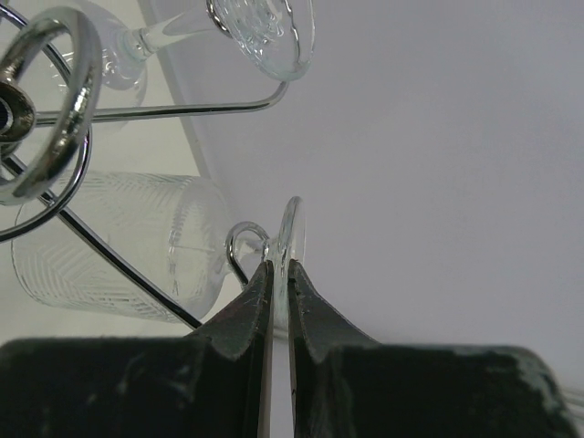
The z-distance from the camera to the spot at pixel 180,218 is 14.5 cm.
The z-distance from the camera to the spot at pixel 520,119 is 38.0 cm.
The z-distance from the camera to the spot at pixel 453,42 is 36.8 cm.
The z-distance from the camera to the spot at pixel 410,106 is 42.2 cm.
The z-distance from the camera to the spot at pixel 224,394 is 4.1 cm.
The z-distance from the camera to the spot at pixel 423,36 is 37.6 cm.
